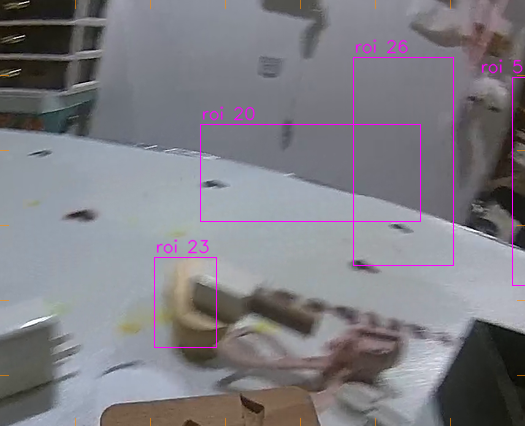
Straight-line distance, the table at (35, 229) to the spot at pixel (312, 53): 98.1 cm.
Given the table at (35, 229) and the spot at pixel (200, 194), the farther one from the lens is the spot at pixel (200, 194).
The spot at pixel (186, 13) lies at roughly 117.8 cm from the camera.
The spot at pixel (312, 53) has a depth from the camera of 119.5 cm.
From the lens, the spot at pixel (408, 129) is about 123.5 cm away.
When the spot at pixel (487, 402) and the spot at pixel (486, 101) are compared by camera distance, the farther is the spot at pixel (486, 101).
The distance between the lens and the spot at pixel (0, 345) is 20.0 cm.
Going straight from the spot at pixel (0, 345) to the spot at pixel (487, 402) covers 27.2 cm.
